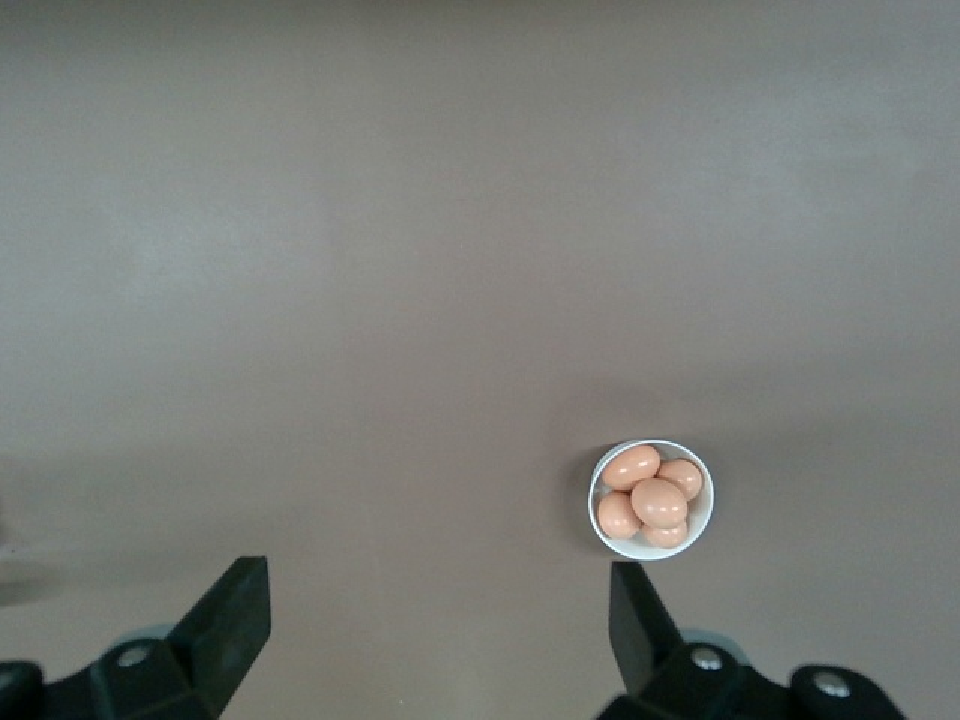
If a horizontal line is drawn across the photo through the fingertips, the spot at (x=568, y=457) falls above it.
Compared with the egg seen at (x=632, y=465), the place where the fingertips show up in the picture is lower.
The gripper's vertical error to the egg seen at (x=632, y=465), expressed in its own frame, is 82 millimeters down.
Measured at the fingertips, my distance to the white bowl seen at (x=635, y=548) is 435 millimeters.
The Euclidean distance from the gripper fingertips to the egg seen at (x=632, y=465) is 413 millimeters.
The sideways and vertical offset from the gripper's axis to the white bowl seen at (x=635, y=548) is 159 millimeters right and 162 millimeters down.
